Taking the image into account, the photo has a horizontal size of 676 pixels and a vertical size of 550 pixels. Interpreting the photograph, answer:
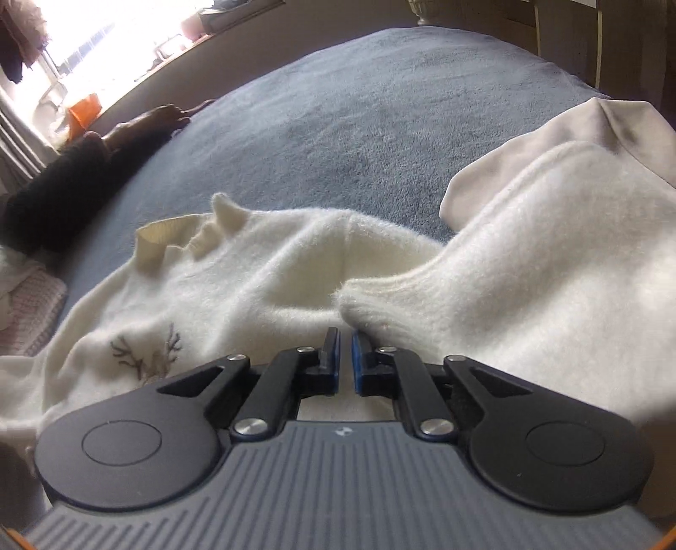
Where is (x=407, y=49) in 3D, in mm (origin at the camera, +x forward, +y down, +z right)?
(470, -377, 116)

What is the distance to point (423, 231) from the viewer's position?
0.727 feet

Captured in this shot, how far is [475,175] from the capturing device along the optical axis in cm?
18.5

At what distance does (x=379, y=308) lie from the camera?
133 millimetres

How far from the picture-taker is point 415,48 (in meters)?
0.461

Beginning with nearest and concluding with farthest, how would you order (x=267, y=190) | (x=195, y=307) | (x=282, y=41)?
(x=195, y=307)
(x=267, y=190)
(x=282, y=41)

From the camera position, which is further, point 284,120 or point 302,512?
point 284,120

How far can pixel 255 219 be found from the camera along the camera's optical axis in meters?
0.241

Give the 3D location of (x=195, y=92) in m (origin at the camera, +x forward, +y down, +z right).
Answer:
(1.188, -0.763, -0.674)

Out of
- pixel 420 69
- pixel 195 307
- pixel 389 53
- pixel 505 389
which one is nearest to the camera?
pixel 505 389

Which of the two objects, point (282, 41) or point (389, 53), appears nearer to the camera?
point (389, 53)

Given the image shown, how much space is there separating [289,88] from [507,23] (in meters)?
1.029

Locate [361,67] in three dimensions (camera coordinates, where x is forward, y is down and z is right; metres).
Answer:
(0.460, -0.319, 0.031)

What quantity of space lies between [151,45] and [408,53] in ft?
6.911

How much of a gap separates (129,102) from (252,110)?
1189 mm

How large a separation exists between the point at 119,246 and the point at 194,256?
9.79 inches

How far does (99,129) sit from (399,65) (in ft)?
5.158

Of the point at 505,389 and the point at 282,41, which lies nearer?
the point at 505,389

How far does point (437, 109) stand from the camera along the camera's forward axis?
0.318 m

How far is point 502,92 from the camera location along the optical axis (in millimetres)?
308

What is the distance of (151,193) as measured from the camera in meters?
0.444

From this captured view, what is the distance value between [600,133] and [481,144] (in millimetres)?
119

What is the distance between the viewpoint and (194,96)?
119.7 centimetres
